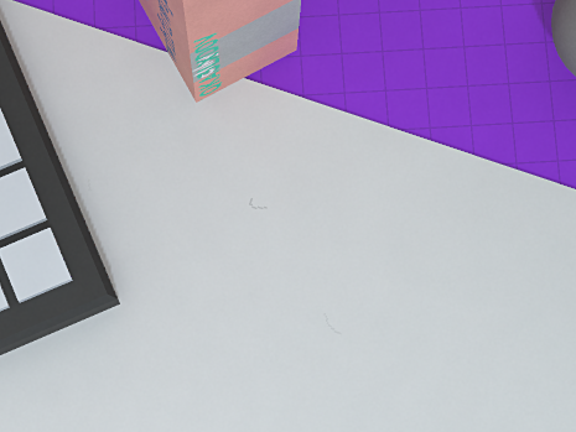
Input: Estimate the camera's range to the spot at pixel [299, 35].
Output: It's about 0.45 m away.
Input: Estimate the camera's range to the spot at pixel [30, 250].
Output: It's about 0.42 m away.
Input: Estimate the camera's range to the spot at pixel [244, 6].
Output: It's about 0.39 m away.
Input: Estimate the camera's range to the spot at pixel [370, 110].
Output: It's about 0.45 m away.
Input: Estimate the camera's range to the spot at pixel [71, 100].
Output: It's about 0.44 m away.
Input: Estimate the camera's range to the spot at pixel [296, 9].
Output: It's about 0.41 m away.
